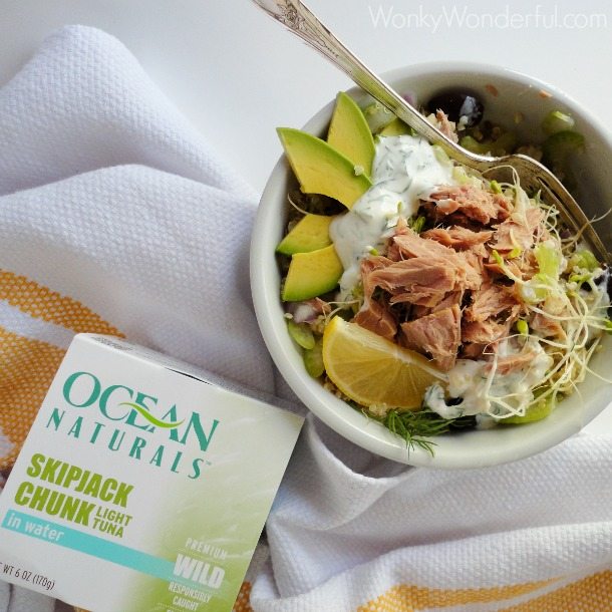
What gripper opening do I need for the lemon wedge?
1.0 in.
What gripper opening do I need for the flaked tuna chunk at (437, 258)?
A) 1.8 in
B) 3.6 in
C) 0.9 in
D) 7.3 in
C)
What gripper opening do I need for the avocado slice at (322, 168)?
0.7 in.
What's the as-the-crow-flies distance from the lemon wedge at (375, 367) to the flaked tuna chunk at (437, 258)?
A) 1.0 in
B) 0.5 in
C) 1.8 in
D) 3.4 in
C)
Estimate the real-world distance between the fresh dill sprig at (422, 426) and the black olive at (457, 106).
A) 4.7 in
B) 2.2 in
A)
